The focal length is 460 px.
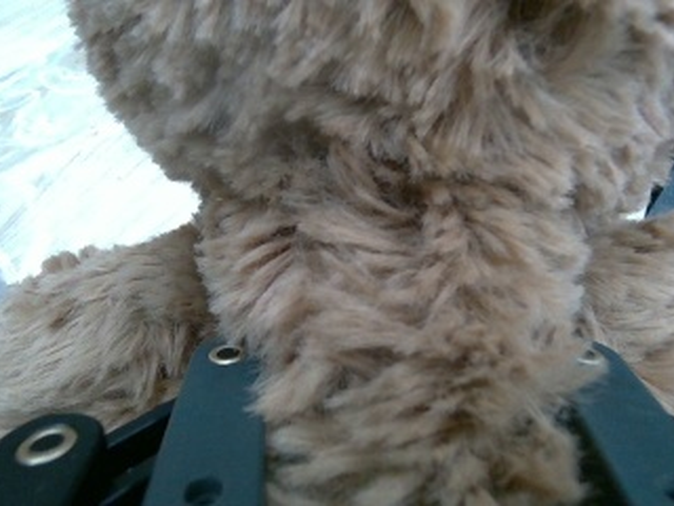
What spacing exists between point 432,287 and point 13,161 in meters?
0.328

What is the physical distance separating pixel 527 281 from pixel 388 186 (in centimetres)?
2.7

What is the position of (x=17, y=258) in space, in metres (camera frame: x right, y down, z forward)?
(-0.186, 0.003, 0.263)

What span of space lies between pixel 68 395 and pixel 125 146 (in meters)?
0.266

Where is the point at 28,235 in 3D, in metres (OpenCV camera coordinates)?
(-0.185, -0.011, 0.271)

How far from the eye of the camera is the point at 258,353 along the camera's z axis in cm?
7.8

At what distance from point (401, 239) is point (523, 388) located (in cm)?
2.9

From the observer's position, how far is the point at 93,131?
31.6 cm

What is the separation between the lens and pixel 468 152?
72 mm

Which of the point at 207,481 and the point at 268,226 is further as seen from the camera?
the point at 268,226

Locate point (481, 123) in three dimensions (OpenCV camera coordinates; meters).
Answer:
(0.022, -0.020, 0.070)

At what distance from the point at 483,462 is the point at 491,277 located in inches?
1.06

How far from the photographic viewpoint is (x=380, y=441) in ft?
0.209

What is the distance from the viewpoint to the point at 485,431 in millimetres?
64

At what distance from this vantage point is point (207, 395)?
71 mm

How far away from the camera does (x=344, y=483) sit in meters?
0.063

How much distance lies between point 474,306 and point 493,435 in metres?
0.018

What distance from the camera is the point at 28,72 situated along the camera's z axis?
339mm

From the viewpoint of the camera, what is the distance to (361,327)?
71 mm
